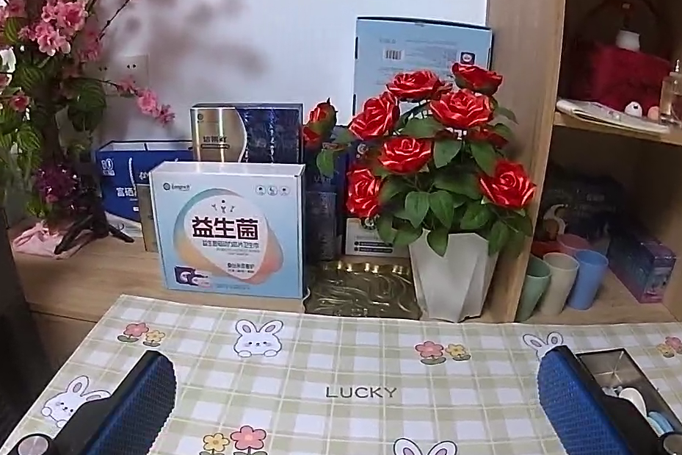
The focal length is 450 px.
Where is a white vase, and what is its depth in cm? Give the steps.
Position in the image: (452, 282)
Endpoints: (412, 275), (491, 278)
Span in the image = √((491 − 412)² + (278 − 275)²) = 79 px
Real span ≈ 13.3 cm
Depth = focal length × real span / span in the image = 450 × 13.3 / 79 = 75.8 cm
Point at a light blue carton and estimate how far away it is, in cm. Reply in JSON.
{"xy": [228, 222], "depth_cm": 76.7}
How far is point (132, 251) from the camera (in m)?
0.95
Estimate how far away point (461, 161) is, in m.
0.59
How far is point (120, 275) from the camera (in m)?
0.86
